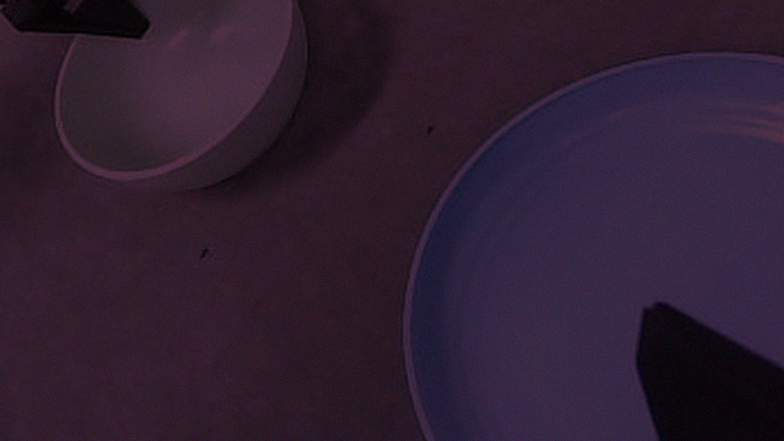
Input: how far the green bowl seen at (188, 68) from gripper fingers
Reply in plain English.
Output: The separation between the fingertips and the green bowl seen at (188, 68) measures 0.409 meters.
